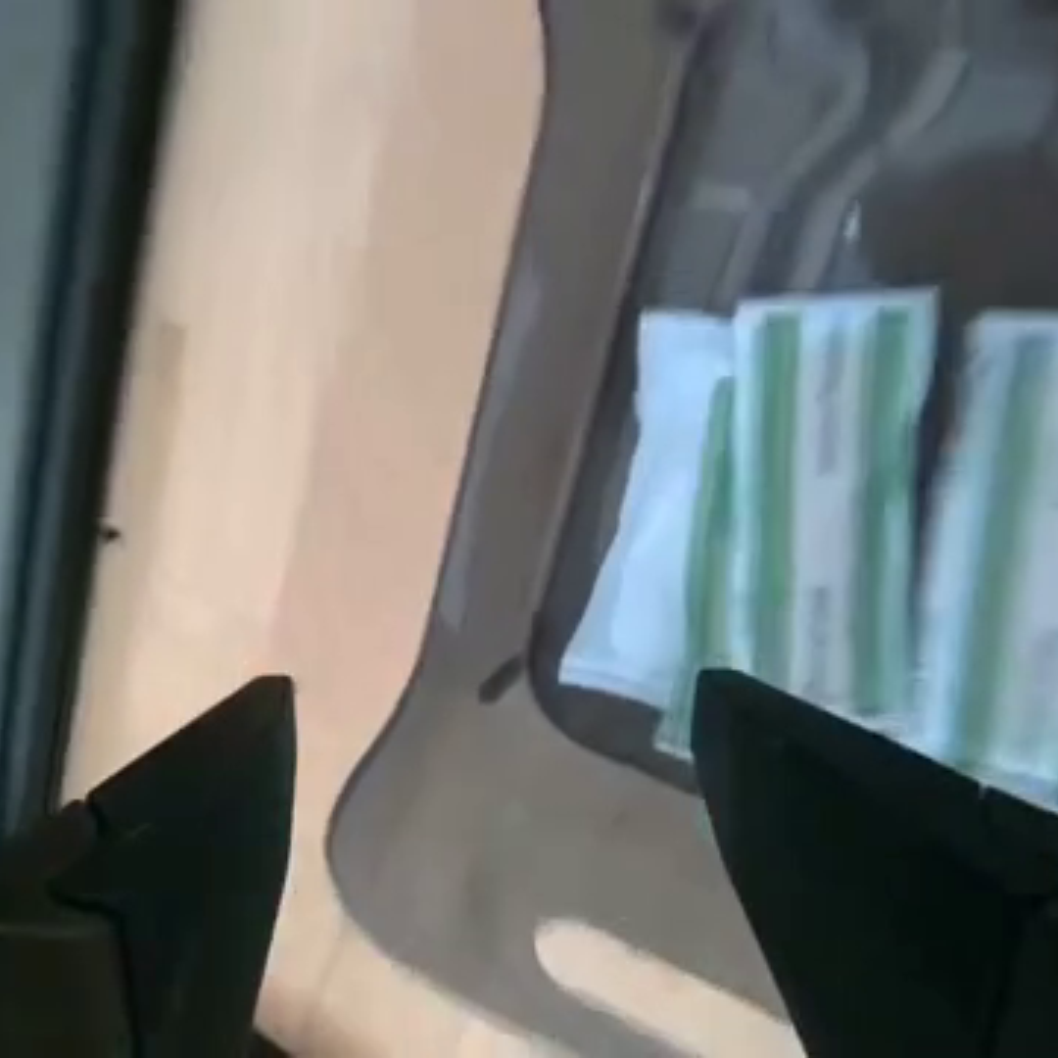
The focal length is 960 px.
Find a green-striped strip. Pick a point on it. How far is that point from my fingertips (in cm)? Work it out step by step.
Where the fingertips would meet: pixel (486, 704), depth ≈ 11.0 cm
Green-striped strip: pixel (1015, 459), depth ≈ 17.3 cm
Forward = object depth - fingertip depth = 17.3 - 11.0 = 6.3 cm
Right of the fingertips ≈ 10.3 cm
Down from the fingertips ≈ -3.3 cm
Straight-line distance = √(forward² + right² + down²) = √(6.3² + 10.3² + (-3.3)²) = 12.5 cm
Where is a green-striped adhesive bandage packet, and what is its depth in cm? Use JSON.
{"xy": [833, 351], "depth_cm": 18.5}
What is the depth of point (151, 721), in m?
0.312
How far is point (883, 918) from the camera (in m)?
0.072
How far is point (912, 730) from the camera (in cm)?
19.3
